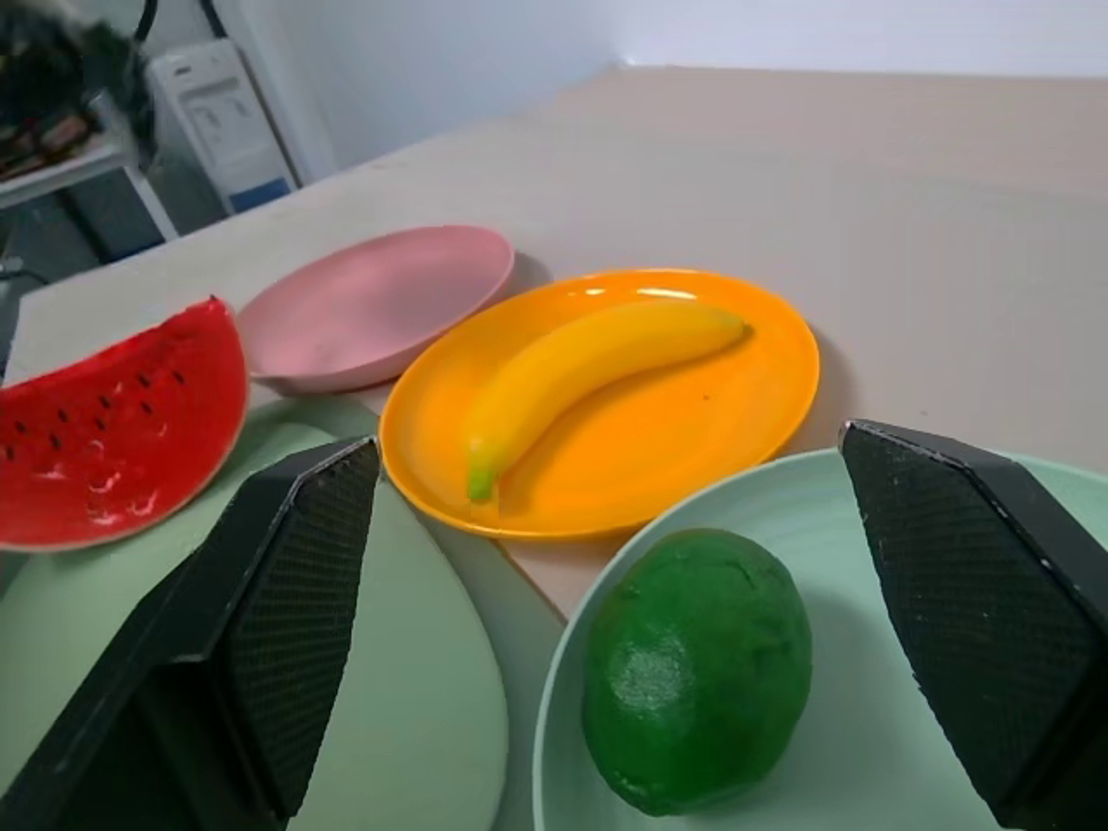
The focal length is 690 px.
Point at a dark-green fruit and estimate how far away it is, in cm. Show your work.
Position in the image: (698, 658)
Edge pixels: (586, 672), (811, 672)
Span in pixels = 811 − 586 = 225 px
Physical span ≈ 5.3 cm
Distance from the camera = focal length × physical span ÷ span in pixels = 690 × 5.3 ÷ 225 = 16.3 cm
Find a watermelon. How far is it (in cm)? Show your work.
Position in the image: (116, 437)
Edge pixels: (85, 358), (156, 522)
Span in pixels = √((156 − 85)² + (522 − 358)²) = 179 px
Physical span ≈ 8.0 cm
Distance from the camera = focal length × physical span ÷ span in pixels = 690 × 8.0 ÷ 179 = 30.8 cm
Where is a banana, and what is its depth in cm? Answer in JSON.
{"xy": [610, 345], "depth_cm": 31.9}
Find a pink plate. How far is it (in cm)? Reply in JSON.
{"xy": [343, 324], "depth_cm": 46.0}
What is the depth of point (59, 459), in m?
0.30
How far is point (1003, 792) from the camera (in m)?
0.07
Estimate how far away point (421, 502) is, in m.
0.26
